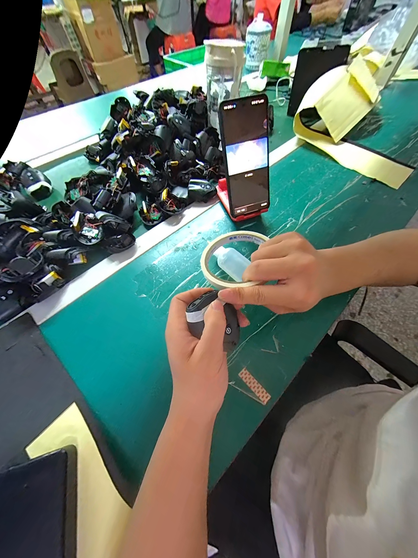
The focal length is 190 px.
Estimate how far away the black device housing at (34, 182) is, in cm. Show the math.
Edges: (21, 172), (50, 196)
Actual size parallel to the image plane ≈ 8.7 cm
Apparent size = √((50 - 21)² + (196 - 172)²) = 38 px
Depth = focal length · actual size / apparent size = 190 · 8.7 / 38 = 43.5 cm
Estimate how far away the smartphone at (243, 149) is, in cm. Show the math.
Edges: (242, 97), (246, 218)
Actual size parallel to the image plane ≈ 20.0 cm
Apparent size = √((246 - 242)² + (218 - 97)²) = 121 px
Depth = focal length · actual size / apparent size = 190 · 20.0 / 121 = 31.4 cm
